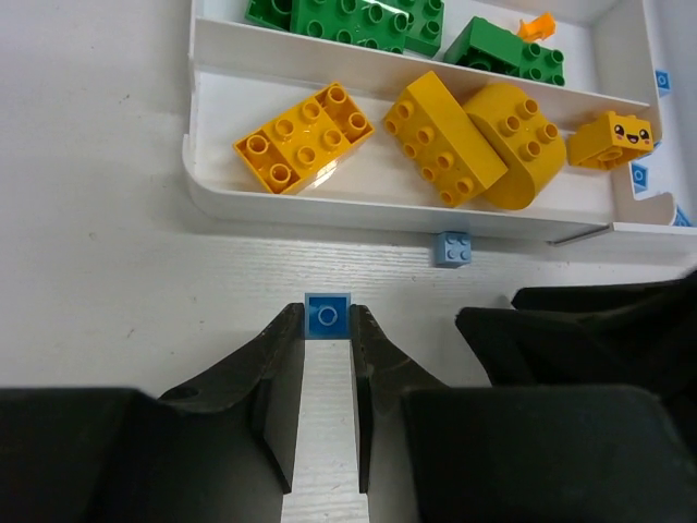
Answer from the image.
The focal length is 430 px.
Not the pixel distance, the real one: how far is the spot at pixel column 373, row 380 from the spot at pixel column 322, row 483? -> around 13.6 cm
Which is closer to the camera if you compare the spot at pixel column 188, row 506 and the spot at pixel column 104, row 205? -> the spot at pixel column 188, row 506
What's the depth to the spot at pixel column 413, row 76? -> around 21.9 cm
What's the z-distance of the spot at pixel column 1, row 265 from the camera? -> around 17.0 cm
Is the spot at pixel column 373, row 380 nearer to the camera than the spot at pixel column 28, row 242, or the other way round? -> the spot at pixel column 373, row 380
